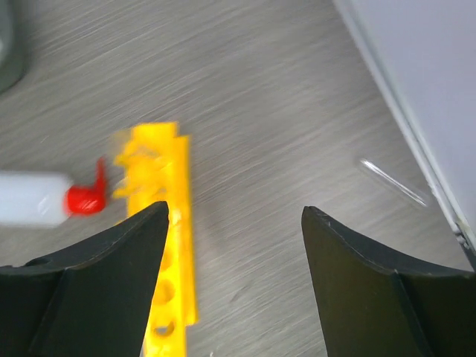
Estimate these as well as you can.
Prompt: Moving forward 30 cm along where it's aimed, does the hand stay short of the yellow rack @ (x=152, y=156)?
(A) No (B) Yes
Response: (A)

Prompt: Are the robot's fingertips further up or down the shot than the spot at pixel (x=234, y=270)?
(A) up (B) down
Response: (A)

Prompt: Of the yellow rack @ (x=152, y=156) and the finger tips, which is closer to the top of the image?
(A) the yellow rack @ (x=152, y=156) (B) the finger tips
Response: (A)

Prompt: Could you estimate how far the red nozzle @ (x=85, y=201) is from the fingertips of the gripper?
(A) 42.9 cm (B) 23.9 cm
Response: (B)

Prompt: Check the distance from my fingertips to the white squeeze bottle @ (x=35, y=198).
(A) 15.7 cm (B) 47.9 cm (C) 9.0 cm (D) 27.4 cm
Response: (D)

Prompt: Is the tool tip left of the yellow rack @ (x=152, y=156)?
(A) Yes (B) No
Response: (B)

